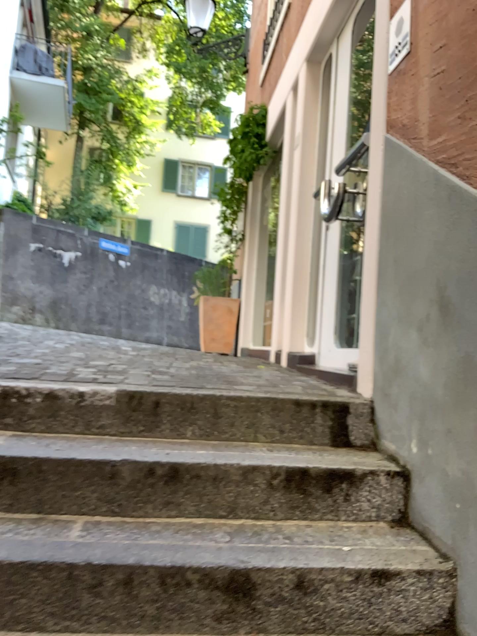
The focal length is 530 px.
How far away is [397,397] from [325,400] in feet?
0.91

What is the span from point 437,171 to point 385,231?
14.6 inches

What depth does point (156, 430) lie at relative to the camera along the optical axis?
1.82 meters

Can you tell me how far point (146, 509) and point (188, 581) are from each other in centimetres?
32

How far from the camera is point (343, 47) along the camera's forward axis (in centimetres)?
324

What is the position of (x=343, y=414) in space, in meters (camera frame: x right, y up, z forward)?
(0.37, -0.36, 1.92)

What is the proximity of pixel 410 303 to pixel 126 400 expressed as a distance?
3.24 feet

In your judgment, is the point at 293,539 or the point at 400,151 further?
the point at 400,151

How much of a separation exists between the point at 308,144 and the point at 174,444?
2.80 m

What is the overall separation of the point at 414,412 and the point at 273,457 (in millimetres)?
441

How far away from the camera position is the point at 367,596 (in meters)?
1.28

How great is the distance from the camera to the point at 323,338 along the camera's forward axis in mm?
3053

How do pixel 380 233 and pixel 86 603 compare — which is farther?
pixel 380 233

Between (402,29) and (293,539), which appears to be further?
(402,29)

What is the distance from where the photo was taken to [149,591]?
123cm

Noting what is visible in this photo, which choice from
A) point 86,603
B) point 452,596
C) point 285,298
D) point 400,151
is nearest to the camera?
point 86,603

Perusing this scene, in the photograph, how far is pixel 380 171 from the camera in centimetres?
197

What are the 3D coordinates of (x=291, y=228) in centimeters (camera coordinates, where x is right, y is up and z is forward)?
(38, 65, 395)

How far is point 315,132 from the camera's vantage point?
12.1 feet

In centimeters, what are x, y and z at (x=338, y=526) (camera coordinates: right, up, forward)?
(28, -60, 152)

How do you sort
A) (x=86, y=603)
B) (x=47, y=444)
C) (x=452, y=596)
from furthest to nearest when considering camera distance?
1. (x=47, y=444)
2. (x=452, y=596)
3. (x=86, y=603)

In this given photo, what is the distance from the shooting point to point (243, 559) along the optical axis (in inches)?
50.4

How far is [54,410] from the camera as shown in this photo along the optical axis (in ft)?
5.89
